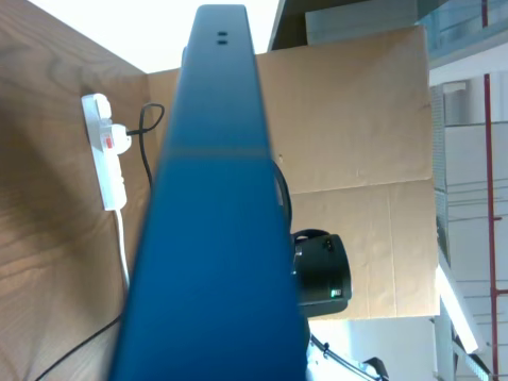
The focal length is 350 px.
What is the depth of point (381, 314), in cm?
101.4
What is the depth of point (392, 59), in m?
0.89
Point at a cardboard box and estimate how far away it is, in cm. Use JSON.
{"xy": [345, 95], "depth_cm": 92.8}
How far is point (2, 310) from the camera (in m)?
0.35
